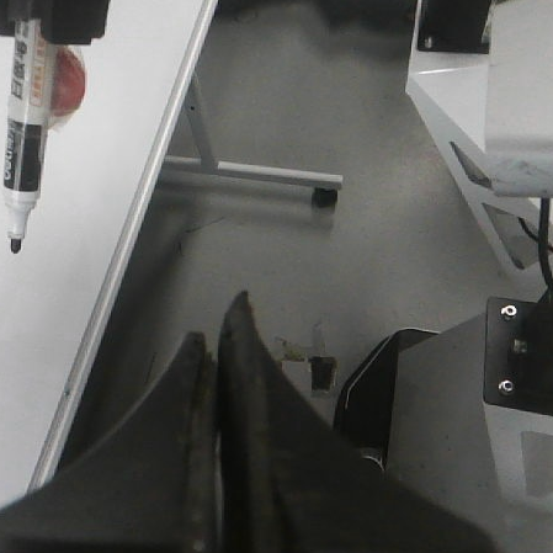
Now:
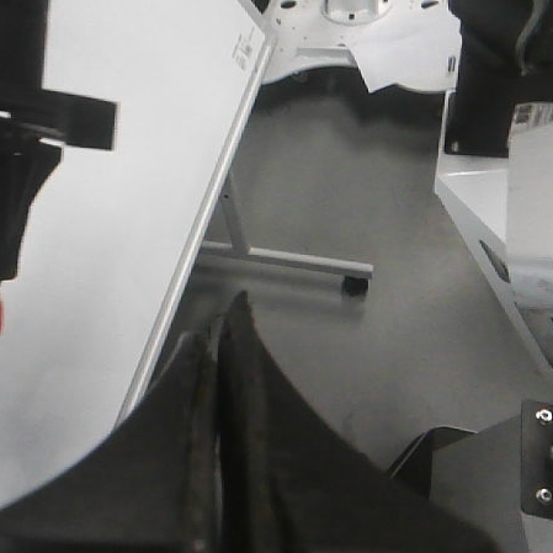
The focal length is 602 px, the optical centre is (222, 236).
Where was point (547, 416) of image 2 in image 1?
[512, 311]
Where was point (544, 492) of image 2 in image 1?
[507, 383]
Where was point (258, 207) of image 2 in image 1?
[226, 119]
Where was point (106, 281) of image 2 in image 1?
[67, 195]
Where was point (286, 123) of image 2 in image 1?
[253, 30]
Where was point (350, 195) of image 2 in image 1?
[320, 104]
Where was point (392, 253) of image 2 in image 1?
[362, 163]
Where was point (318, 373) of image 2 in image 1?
[289, 284]
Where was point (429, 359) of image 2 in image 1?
[396, 265]
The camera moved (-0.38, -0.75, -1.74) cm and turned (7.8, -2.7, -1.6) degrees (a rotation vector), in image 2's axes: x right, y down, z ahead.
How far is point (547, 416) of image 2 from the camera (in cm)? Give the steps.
Same point in image 1: (512, 311)
Lens distortion: small
Corrected for the turn = (512, 311) rotated by (-7.8, 2.7, 1.6) degrees = (553, 408)
Disparity in y = 408 - 416 = -8 px, too small to triangulate
Estimated depth: about 38.3 cm
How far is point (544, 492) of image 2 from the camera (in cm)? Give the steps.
Same point in image 1: (507, 383)
Lens distortion: small
Corrected for the turn = (507, 383) rotated by (-7.8, 2.7, 1.6) degrees = (551, 487)
Disparity in x = 551 - 544 = 7 px, too small to triangulate
Estimated depth: about 36.0 cm
